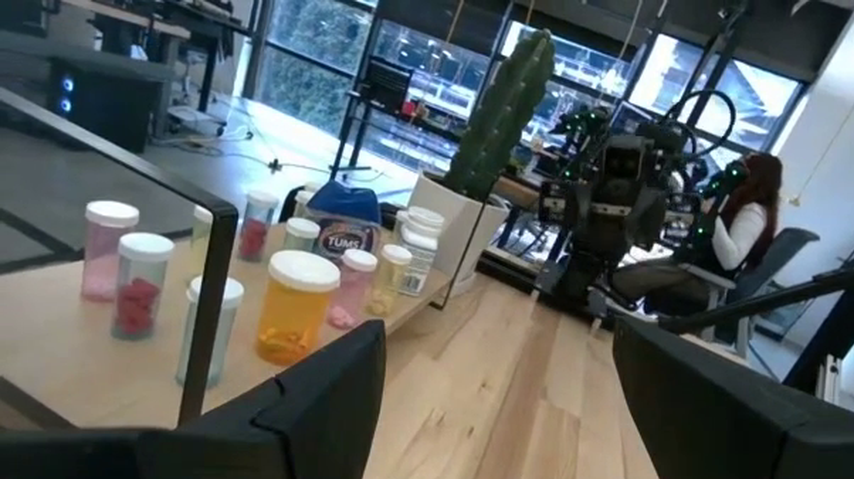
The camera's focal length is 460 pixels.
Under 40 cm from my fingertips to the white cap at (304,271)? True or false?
true

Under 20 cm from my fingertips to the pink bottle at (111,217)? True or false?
false

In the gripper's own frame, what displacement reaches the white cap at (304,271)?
left 11.0 cm; down 5.3 cm; forward 17.9 cm

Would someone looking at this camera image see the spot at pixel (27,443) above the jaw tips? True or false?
false

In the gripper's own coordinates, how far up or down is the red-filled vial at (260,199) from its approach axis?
down 3.3 cm

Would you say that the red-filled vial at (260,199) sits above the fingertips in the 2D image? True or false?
true

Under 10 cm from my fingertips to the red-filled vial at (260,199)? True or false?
false

